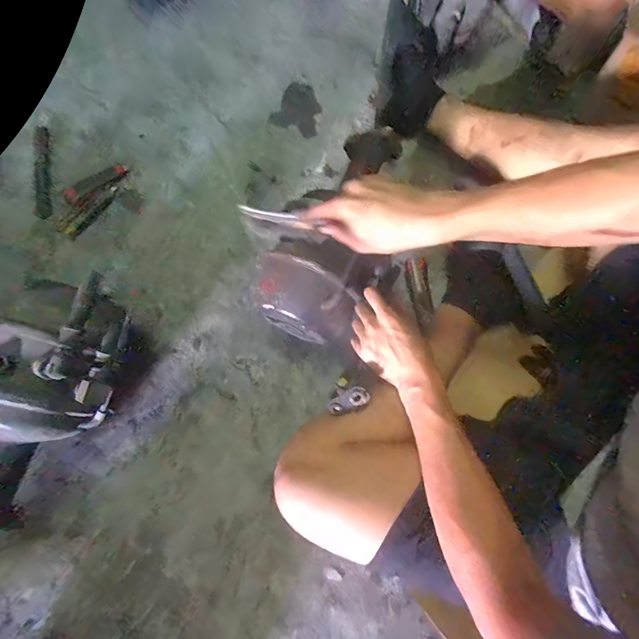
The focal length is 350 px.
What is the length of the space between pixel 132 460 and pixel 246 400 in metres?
0.20

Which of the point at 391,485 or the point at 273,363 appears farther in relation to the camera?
the point at 273,363

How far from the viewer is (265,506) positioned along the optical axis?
544mm

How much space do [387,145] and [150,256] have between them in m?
0.50

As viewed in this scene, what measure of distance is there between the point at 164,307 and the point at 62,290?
7.30 inches

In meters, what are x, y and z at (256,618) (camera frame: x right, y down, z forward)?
(-0.091, 0.433, 0.500)

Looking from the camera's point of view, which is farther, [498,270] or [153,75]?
[153,75]

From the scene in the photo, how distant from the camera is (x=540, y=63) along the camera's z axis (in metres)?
0.81

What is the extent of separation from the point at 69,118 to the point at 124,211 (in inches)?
11.47

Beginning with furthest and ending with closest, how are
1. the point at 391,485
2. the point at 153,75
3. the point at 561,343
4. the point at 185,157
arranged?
the point at 153,75 > the point at 185,157 > the point at 561,343 > the point at 391,485

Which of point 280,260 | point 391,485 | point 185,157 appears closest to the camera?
point 391,485

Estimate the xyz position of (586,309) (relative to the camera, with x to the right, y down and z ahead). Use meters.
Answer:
(0.403, -0.015, 0.521)

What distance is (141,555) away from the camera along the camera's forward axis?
518mm

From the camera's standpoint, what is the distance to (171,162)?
74.5 cm

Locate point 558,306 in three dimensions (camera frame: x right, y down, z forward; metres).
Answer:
(0.376, -0.021, 0.543)

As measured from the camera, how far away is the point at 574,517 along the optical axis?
34.5cm

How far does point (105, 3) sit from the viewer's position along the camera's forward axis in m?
0.85

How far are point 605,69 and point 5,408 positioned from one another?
3.888 feet

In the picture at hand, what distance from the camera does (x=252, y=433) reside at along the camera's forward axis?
1.914ft

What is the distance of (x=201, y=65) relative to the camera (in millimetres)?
822

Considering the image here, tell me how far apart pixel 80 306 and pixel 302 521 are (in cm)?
40.5

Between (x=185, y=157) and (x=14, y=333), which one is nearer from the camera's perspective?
(x=14, y=333)

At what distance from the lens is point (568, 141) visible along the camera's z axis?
557 mm
